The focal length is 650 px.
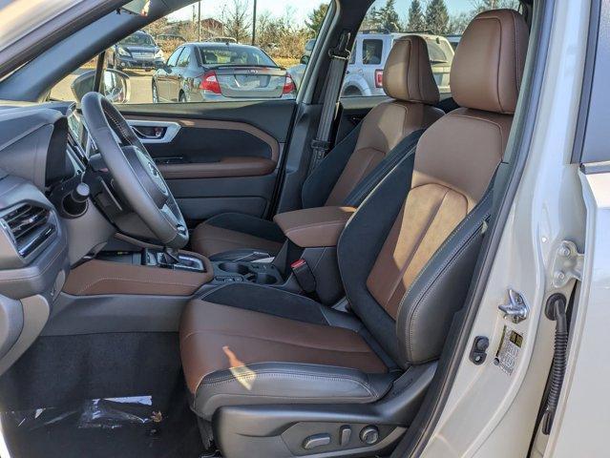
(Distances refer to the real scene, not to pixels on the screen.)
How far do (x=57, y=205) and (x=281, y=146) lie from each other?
1819 millimetres

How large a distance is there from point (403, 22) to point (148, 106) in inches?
54.0

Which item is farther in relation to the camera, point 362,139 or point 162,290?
point 362,139

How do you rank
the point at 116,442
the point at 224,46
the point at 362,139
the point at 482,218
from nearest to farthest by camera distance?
the point at 482,218, the point at 116,442, the point at 362,139, the point at 224,46

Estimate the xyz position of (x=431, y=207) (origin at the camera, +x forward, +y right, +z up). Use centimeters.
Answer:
(190, 37, 6)

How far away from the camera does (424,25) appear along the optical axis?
3.30m

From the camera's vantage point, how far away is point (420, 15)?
333cm

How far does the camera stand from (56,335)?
6.36ft

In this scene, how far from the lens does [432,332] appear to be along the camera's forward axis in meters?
1.56

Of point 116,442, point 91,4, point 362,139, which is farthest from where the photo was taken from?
point 362,139

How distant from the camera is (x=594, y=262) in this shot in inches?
45.4

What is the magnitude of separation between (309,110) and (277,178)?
1.29 ft

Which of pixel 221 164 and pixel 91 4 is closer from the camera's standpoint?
pixel 91 4

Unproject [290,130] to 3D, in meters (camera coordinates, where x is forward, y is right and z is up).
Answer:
(3.41, -0.08, 0.52)

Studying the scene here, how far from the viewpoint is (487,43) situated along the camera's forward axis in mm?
1625

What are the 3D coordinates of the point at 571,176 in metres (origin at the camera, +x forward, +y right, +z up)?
(1.24, 0.51, 0.10)

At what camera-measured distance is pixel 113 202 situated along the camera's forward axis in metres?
1.79

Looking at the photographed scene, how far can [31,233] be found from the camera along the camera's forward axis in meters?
1.46

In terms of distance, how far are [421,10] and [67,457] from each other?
264cm

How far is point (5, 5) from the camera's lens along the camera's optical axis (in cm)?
114

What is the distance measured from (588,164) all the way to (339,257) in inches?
40.1

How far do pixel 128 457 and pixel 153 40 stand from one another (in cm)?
193

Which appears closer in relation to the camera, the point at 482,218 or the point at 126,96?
the point at 482,218
